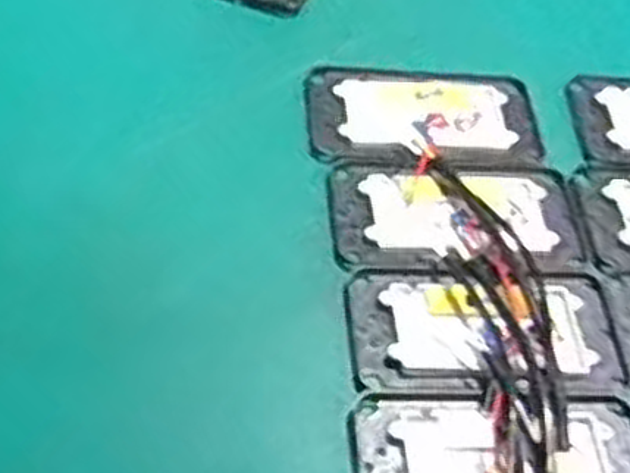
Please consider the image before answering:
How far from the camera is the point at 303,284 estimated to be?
2.128 ft

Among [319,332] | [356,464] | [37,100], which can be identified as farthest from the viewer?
[37,100]

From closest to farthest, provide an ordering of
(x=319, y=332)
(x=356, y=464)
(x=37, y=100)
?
(x=356, y=464), (x=319, y=332), (x=37, y=100)

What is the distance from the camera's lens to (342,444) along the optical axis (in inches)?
22.74

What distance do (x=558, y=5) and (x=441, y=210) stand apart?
0.290 metres

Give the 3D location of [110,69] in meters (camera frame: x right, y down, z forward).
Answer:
(-0.141, -0.115, 0.740)

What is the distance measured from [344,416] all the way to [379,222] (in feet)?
0.470

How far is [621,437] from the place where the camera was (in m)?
0.599

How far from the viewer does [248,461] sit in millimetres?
581

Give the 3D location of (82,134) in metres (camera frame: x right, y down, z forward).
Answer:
(-0.154, -0.068, 0.708)

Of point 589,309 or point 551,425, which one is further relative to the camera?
point 589,309

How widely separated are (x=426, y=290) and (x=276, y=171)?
13.2 centimetres

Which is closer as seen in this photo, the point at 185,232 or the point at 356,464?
the point at 356,464

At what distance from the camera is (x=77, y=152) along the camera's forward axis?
70.1 cm

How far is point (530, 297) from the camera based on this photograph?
0.646 meters

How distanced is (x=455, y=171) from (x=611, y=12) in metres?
0.258

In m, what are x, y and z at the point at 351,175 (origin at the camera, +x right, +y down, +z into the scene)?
(0.024, -0.040, 0.706)

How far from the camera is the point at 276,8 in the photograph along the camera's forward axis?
0.807 m

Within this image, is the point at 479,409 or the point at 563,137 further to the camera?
the point at 563,137

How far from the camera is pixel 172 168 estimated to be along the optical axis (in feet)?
2.296

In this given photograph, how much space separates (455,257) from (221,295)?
0.145 meters

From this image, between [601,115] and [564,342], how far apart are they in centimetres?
21.2

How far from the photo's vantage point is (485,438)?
585mm
